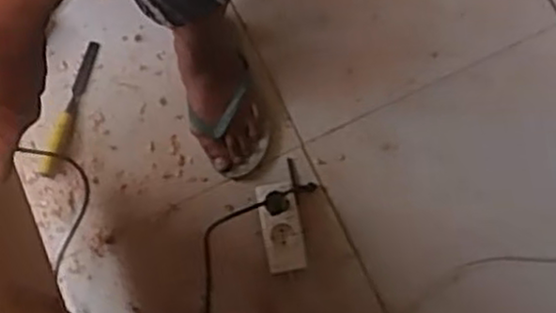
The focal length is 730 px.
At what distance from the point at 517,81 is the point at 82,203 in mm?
730

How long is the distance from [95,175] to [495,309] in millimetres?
660

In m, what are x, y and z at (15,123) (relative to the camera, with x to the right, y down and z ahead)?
(-0.176, -0.022, 0.483)

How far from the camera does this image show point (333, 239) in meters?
1.16

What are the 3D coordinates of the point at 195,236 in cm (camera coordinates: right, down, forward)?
(-12.9, 12.5, 114.7)

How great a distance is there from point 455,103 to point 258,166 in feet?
1.11

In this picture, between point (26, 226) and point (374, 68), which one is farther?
point (374, 68)

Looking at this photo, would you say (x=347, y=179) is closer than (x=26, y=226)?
No

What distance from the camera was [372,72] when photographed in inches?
47.73

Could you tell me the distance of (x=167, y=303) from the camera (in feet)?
3.67

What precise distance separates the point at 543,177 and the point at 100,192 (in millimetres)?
700

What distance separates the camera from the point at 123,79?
1.21 m

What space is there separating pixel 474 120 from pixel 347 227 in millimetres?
272

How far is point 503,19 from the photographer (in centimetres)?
121.9

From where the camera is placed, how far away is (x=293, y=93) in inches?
47.55

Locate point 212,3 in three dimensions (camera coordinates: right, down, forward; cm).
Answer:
(-6.9, -16.1, 75.7)

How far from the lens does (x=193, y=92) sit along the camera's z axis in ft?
3.79

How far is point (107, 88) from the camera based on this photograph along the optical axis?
3.940ft

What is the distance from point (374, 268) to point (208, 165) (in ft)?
1.01

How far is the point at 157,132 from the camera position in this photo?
118.7 cm

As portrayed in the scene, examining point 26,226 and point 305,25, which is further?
point 305,25
